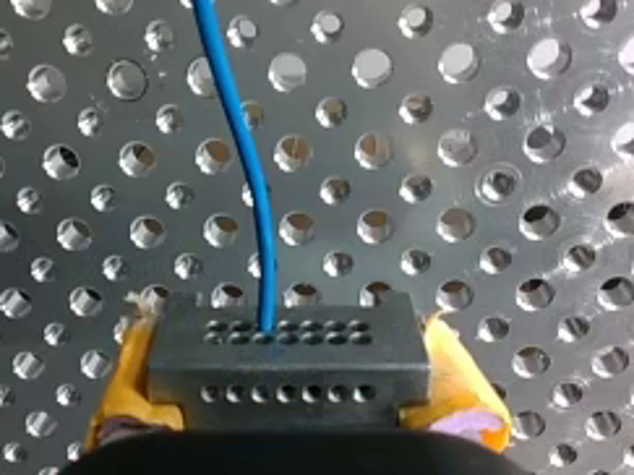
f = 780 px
<question>Range to the spot at pixel (570, 189)?</question>
<answer>19.7cm</answer>
<question>In this image, is the spot at pixel (611, 157) over 10cm away from the camera?</question>
<answer>yes</answer>
<question>The spot at pixel (56, 30) closer than 10cm to the lens?</question>
<answer>no</answer>
<question>How far is the spot at pixel (497, 66) from me, looking through this camera?</question>
<answer>18.6cm</answer>
<question>Give the 3D distance separating the spot at pixel (570, 189) and the spot at pixel (611, 157).</question>
<answer>1.2cm</answer>
<question>The spot at pixel (551, 1) is less than 40cm from camera, true?</question>
<answer>yes</answer>
<question>I'm wondering how far the spot at pixel (353, 129) is from the spot at pixel (56, 30).</question>
<answer>7.6cm</answer>
